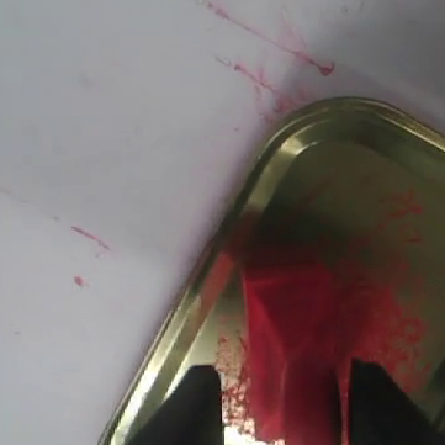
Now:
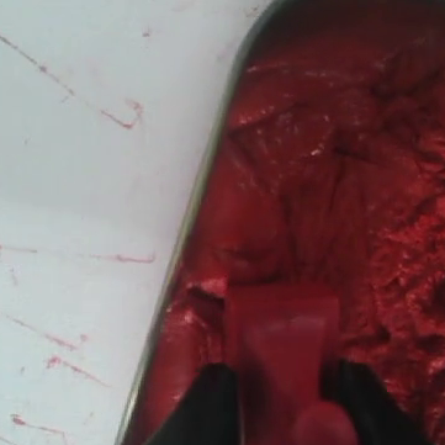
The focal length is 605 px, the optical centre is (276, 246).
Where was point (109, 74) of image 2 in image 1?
out of view
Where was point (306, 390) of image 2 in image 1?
on the gripper
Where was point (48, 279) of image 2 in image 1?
out of view
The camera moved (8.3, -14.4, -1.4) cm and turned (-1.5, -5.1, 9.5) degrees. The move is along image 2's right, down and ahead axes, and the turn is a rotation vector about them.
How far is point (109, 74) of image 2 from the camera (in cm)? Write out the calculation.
In image 1: out of view, so can't triangulate
Estimated depth ≈ 14.0 cm
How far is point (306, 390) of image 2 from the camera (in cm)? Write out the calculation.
In image 1: it moves with the camera, so can't triangulate
Estimated depth ≈ 10.3 cm
